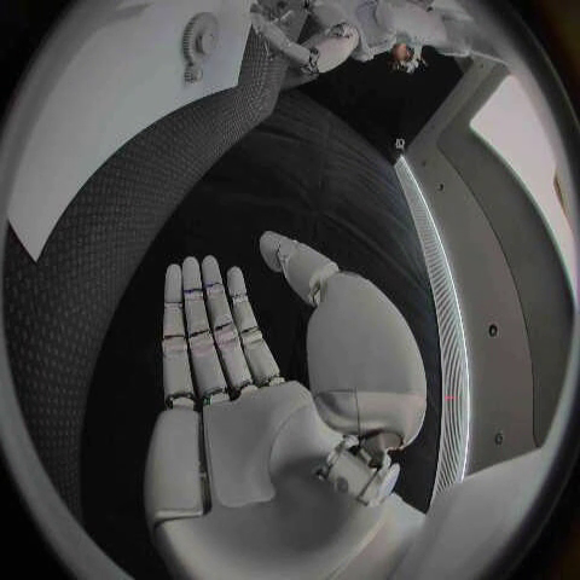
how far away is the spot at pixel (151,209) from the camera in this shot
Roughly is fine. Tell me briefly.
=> 18 centimetres from the camera.
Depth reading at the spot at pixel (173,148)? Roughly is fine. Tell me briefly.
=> The depth is 17 centimetres.
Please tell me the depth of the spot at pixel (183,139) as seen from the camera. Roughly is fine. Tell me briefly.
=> Close to 18 centimetres.
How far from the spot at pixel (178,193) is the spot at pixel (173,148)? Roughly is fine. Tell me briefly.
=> Around 7 centimetres.
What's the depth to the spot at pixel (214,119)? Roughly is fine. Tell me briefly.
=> The depth is 22 centimetres.
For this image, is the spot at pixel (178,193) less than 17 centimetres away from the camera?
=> no
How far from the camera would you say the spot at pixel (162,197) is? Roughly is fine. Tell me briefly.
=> About 19 centimetres.
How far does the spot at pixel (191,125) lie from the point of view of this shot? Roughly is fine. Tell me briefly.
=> Approximately 18 centimetres.
